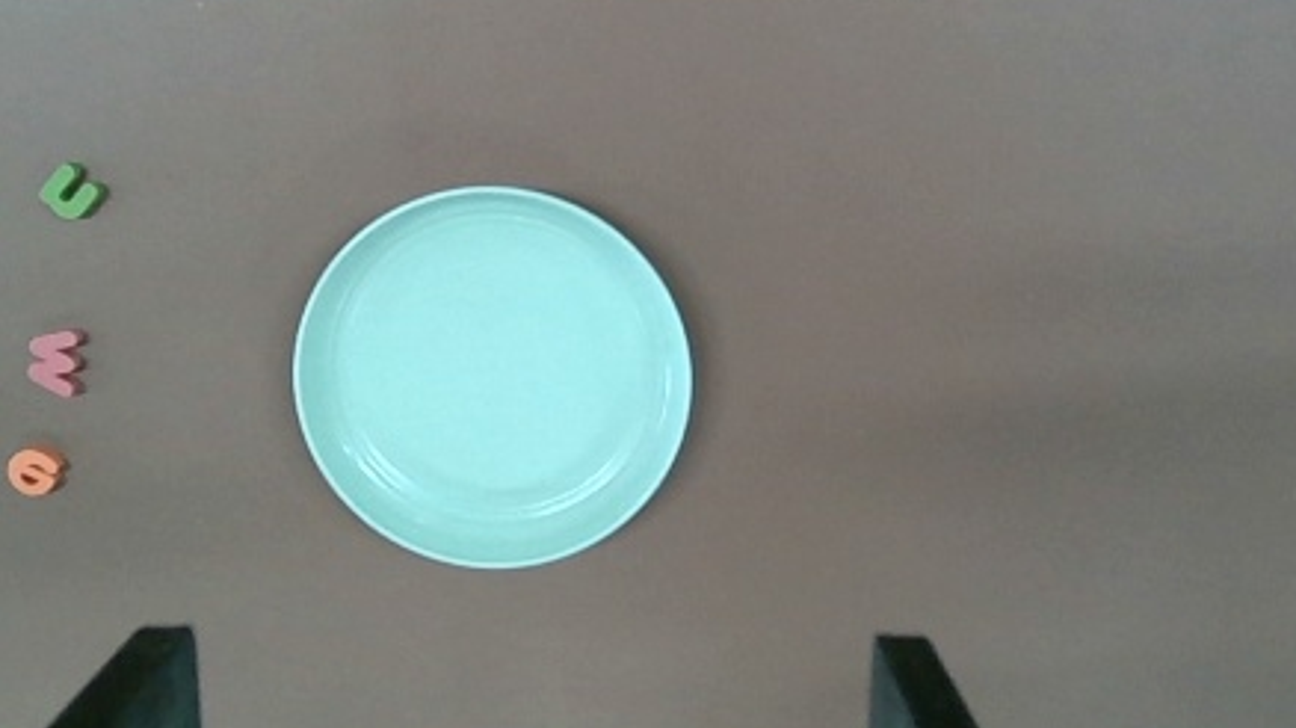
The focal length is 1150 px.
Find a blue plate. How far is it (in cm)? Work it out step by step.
Position in the image: (489, 374)
Endpoints: (294, 377), (690, 377)
Span in the image = 690 − 294 = 396 px
Physical span ≈ 19.9 cm
Depth = focal length × physical span ÷ span in the image = 1150 × 19.9 ÷ 396 = 57.8 cm
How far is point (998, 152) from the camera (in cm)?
57.4
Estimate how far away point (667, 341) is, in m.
0.577
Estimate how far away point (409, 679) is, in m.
0.631
